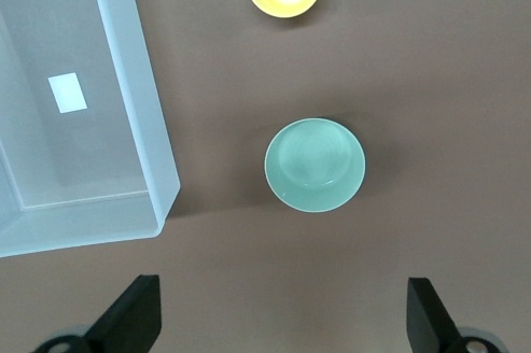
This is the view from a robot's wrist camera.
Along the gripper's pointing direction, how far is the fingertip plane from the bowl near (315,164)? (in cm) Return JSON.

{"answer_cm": 38.0}

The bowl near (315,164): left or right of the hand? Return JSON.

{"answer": "right"}

